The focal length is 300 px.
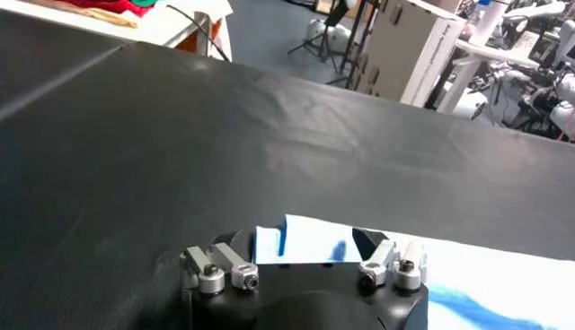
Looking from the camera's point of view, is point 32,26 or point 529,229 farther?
point 32,26

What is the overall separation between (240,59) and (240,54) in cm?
13.2

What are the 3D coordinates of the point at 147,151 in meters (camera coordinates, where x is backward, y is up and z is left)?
(-0.285, 0.014, 0.136)

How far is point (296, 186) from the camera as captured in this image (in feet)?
0.96

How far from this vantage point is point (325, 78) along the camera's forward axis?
2.82 metres

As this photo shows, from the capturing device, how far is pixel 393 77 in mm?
1365

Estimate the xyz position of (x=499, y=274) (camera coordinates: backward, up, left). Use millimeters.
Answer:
(-247, -92, -178)

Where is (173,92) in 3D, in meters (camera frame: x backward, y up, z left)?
(-0.378, 0.094, 0.147)

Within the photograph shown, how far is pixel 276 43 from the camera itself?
3315 millimetres

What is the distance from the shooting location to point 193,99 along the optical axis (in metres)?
0.38

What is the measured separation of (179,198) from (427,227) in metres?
0.23

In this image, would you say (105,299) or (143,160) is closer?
(105,299)

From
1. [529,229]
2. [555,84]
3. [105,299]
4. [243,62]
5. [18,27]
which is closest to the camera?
[105,299]

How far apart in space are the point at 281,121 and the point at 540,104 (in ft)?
7.02

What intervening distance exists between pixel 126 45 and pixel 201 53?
0.56m

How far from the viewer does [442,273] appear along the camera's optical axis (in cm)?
23.5

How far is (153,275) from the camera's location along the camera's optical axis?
0.638ft

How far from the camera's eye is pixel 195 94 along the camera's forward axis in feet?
1.26

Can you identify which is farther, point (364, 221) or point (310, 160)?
point (310, 160)

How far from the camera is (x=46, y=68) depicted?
356 mm

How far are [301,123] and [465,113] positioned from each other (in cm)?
281.7

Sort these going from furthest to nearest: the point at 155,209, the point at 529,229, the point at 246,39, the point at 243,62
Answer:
the point at 246,39, the point at 243,62, the point at 529,229, the point at 155,209

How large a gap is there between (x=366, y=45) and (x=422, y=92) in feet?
2.32
